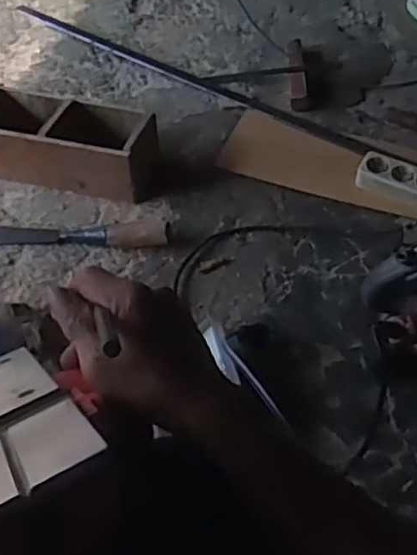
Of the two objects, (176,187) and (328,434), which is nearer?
(328,434)

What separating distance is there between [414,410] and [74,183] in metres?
0.63

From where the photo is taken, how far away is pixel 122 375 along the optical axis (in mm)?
405

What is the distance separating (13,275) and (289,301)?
1.334 feet

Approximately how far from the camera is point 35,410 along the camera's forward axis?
380 millimetres

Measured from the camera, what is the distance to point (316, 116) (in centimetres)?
122.2

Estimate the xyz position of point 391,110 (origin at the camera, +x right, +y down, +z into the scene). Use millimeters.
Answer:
(355, -325, 1236)

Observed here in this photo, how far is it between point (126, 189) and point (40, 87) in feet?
1.40

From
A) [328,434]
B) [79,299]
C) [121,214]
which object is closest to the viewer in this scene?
[79,299]

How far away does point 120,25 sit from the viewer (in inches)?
58.25

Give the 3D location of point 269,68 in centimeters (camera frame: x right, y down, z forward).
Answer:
(12.5, -43.2, 132.1)

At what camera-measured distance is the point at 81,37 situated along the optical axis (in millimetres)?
1436

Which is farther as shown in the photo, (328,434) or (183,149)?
(183,149)

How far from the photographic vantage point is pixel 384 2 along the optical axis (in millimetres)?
1552

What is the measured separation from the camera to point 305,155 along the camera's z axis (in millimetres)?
1150

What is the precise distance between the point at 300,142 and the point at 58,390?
0.84 metres

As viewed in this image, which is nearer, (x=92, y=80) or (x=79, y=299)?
(x=79, y=299)

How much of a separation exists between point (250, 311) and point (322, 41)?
751mm

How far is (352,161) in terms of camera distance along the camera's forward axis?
1094mm

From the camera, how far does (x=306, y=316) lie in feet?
2.89

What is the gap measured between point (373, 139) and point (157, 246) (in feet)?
1.51

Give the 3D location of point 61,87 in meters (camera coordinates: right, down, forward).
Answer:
(-0.299, -0.387, 1.326)

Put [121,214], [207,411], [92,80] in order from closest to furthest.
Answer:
1. [207,411]
2. [121,214]
3. [92,80]
